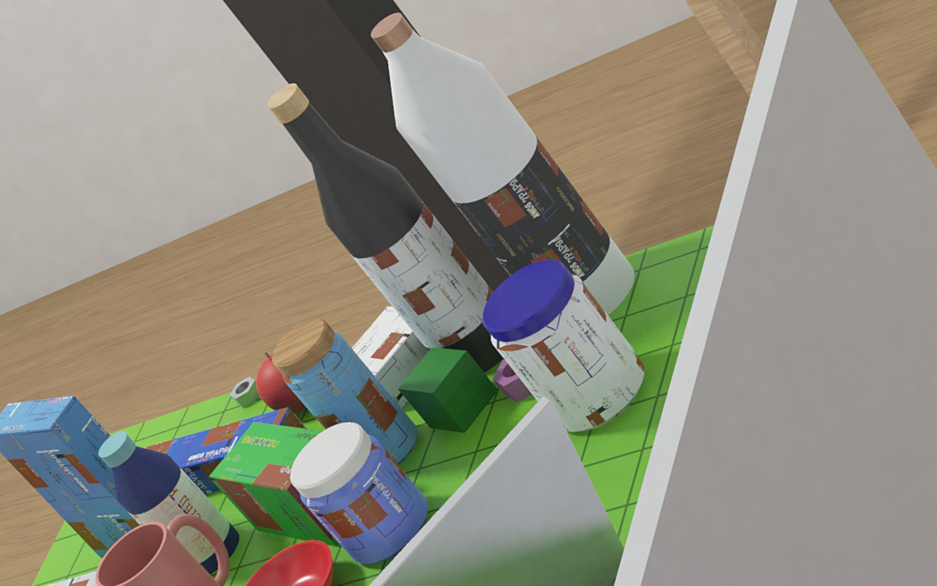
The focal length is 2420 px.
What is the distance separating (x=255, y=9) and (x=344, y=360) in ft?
5.002

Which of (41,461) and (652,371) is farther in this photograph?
(41,461)

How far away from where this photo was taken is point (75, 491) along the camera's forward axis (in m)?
2.169

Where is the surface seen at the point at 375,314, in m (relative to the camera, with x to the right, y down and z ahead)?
(-0.168, 0.039, 4.381)

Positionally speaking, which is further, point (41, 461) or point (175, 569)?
point (41, 461)

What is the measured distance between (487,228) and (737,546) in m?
0.550

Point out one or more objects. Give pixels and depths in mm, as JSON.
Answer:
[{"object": "nut", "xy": [245, 392], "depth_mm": 2294}, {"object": "box", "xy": [66, 466], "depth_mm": 2139}]

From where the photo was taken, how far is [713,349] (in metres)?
1.565

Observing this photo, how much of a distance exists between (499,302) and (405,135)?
164 mm

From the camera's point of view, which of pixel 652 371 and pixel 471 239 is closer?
pixel 652 371

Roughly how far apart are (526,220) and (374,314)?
2.407 m

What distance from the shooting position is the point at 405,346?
6.965 feet

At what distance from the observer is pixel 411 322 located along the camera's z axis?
6.807 feet

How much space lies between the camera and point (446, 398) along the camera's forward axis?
2022 millimetres

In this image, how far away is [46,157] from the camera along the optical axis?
5103 mm

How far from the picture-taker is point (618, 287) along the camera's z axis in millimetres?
2042

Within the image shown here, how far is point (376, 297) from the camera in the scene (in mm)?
4429

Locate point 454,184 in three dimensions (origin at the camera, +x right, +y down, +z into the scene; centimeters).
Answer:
(-1.1, -8.8, 197.8)
